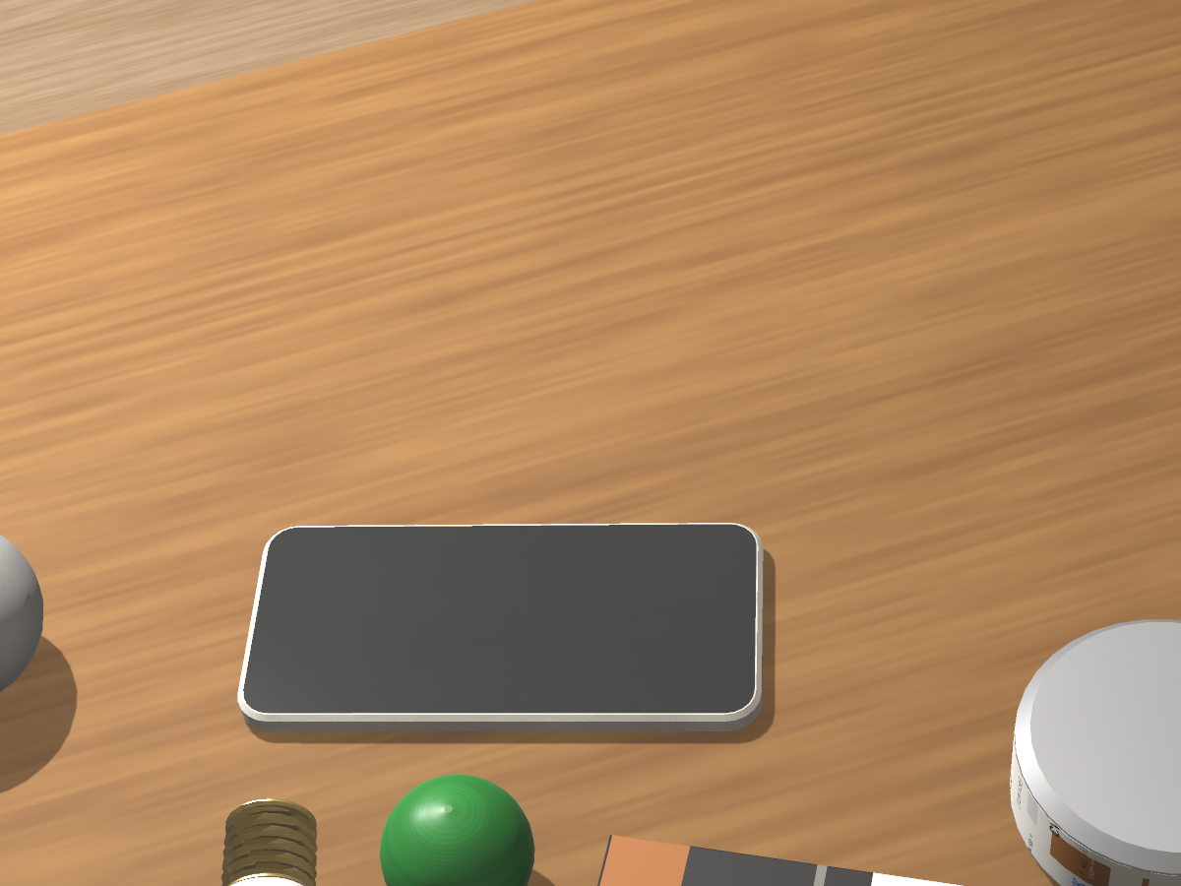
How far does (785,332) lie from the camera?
856mm

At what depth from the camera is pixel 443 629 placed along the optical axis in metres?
0.772

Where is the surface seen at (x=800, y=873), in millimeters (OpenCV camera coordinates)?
(55, 114, 670)

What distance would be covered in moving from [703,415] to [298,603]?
14.9 cm

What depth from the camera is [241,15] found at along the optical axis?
2.022 m

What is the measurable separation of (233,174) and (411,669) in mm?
249

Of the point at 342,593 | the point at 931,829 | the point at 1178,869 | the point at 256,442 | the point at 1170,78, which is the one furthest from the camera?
the point at 1170,78

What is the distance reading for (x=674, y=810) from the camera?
0.732m

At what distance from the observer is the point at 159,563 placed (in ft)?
2.654

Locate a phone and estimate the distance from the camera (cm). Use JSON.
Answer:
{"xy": [507, 628], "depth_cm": 77.0}

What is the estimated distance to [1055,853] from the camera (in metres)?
0.693

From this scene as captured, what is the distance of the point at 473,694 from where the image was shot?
29.72 inches

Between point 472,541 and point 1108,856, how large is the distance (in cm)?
22.6

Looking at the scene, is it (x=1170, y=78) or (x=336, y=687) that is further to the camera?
(x=1170, y=78)

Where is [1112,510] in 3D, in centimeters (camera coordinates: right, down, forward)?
(16.3, 2.1, 79.4)

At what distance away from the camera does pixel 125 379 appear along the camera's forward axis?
865 millimetres

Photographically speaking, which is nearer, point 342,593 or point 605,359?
point 342,593

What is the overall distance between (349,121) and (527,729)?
29.1cm
